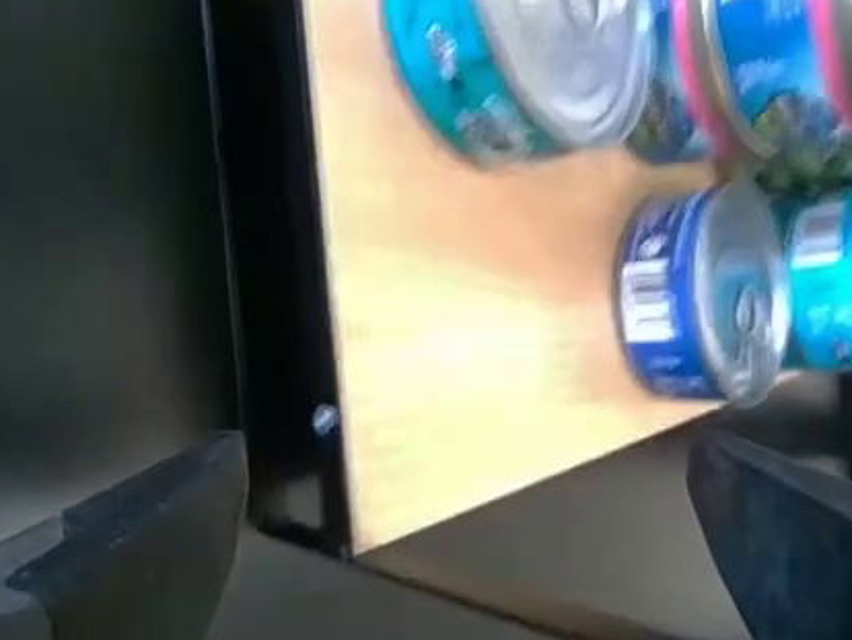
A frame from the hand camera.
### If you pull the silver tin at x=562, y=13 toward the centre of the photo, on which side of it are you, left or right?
left

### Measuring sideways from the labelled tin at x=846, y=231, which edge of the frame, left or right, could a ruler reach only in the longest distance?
left

